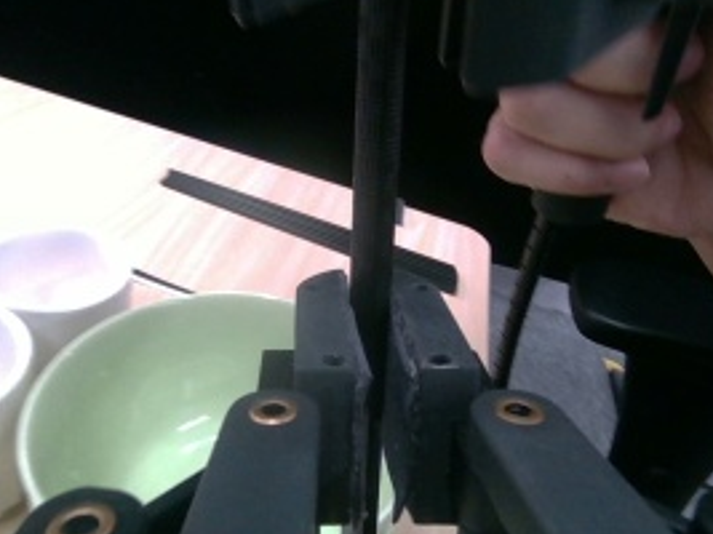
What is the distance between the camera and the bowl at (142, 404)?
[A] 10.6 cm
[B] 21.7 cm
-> B
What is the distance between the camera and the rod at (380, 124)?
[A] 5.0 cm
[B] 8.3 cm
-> B
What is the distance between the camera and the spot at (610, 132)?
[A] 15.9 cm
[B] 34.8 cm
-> A
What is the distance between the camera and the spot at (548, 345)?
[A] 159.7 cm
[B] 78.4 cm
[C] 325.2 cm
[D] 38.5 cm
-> A
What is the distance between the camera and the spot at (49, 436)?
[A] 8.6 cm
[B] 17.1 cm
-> B
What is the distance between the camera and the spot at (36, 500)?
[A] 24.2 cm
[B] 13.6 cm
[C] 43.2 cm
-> B
